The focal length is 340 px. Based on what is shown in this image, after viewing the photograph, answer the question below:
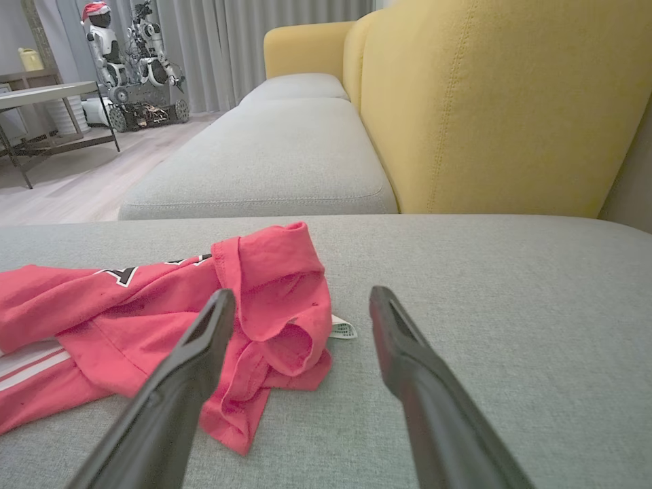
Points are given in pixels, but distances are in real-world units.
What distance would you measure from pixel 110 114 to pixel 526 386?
3.625 meters

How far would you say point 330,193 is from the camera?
627mm

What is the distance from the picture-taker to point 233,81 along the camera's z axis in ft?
11.433

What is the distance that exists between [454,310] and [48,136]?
3722 mm

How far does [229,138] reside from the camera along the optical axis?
0.897m

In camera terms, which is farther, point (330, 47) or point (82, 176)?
point (330, 47)

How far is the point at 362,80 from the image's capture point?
4.632 feet

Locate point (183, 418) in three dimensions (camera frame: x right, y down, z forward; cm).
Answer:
(-3.1, 3.8, 6.7)

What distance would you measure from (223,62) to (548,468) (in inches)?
154.75

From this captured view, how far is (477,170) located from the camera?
0.537 m

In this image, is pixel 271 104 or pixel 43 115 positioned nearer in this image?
pixel 271 104

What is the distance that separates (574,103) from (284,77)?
243.8 centimetres

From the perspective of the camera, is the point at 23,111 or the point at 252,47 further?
the point at 252,47

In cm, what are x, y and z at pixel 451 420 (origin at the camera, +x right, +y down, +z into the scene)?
(2.4, 3.4, 6.4)

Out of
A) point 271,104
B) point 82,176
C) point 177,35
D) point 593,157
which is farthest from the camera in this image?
point 177,35

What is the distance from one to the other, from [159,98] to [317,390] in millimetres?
3535

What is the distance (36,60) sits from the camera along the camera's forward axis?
95.27 inches

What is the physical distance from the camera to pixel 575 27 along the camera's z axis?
1.466 feet

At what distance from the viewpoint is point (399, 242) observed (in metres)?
0.381

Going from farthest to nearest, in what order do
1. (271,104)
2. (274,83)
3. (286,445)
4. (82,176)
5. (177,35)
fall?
(177,35)
(274,83)
(82,176)
(271,104)
(286,445)

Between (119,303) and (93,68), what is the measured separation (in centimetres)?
428.2

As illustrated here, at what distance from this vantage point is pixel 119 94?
286.4cm

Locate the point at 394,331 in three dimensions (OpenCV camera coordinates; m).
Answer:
(0.018, 0.023, 0.088)
